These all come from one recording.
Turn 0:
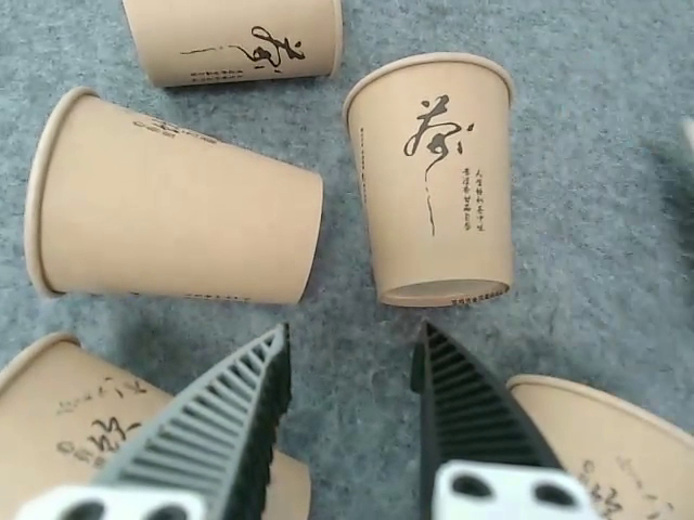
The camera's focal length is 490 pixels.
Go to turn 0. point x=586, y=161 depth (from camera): 0.253 m
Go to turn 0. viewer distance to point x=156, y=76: 0.204 m
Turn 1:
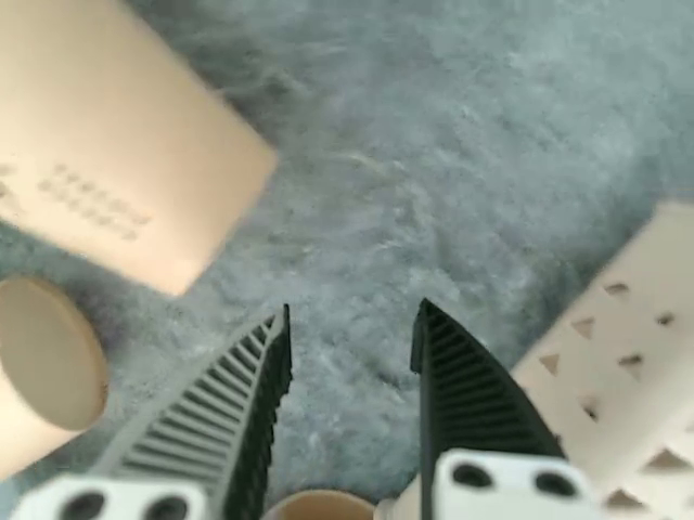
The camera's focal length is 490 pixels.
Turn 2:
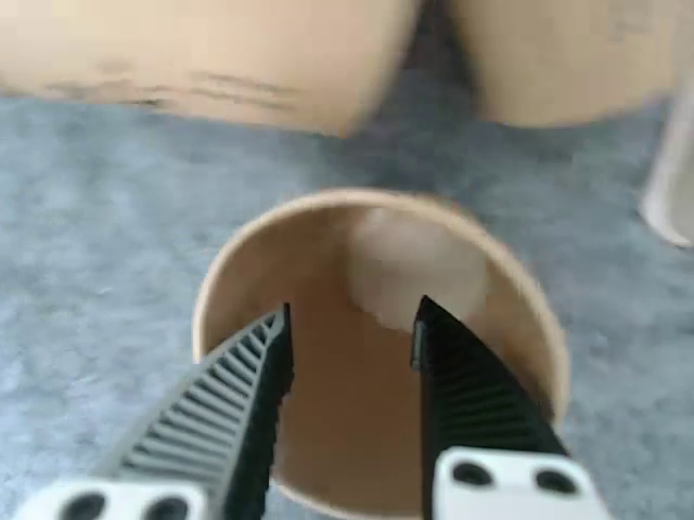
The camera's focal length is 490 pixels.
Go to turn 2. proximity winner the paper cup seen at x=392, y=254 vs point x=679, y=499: the paper cup seen at x=392, y=254
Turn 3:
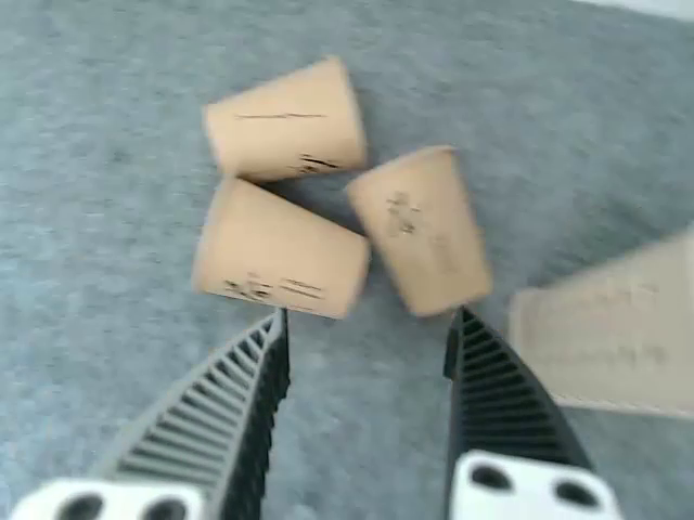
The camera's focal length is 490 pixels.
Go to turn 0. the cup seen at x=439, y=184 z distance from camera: 0.173 m
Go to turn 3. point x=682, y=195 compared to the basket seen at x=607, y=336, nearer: the basket seen at x=607, y=336
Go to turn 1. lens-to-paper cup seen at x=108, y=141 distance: 0.107 m
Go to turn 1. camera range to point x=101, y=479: 0.075 m
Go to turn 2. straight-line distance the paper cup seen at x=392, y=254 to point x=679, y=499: 0.183 m
